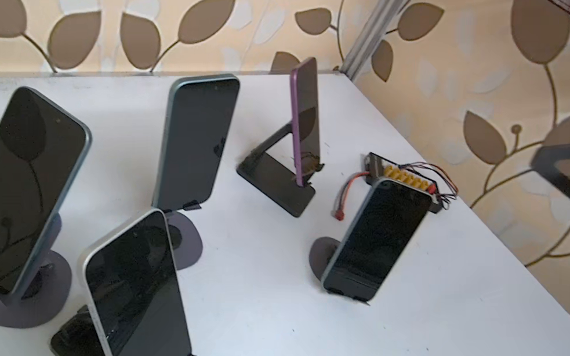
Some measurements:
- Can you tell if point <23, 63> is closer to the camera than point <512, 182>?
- Yes
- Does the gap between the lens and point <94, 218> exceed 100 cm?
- No
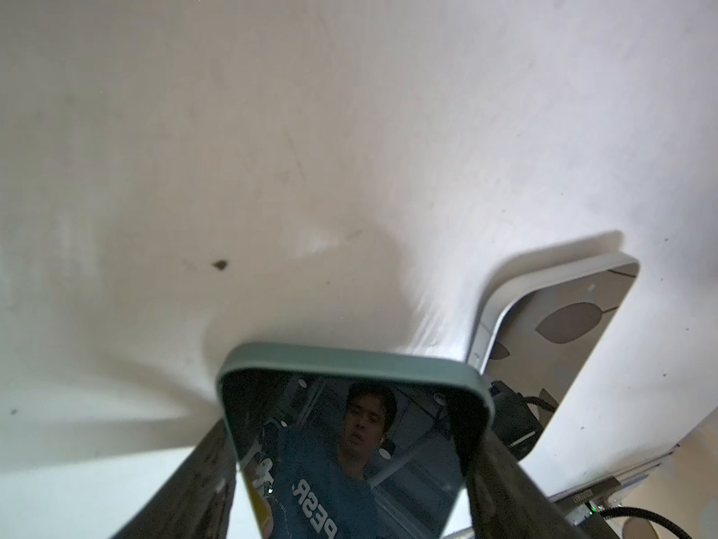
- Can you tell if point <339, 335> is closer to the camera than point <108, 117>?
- No
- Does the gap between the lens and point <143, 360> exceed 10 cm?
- No
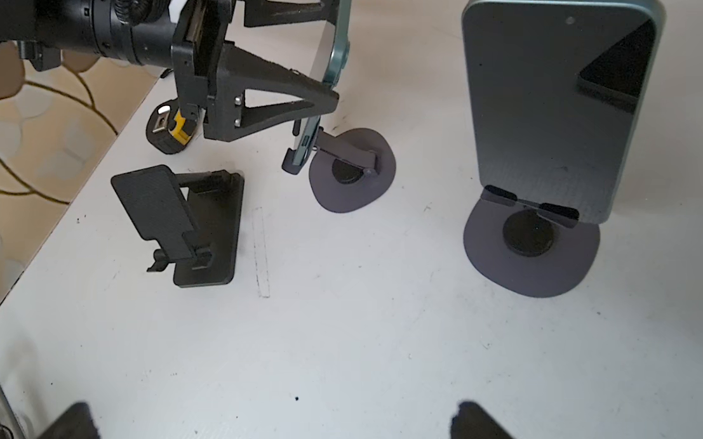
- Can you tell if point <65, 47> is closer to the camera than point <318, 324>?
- Yes
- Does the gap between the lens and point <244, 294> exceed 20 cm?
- Yes
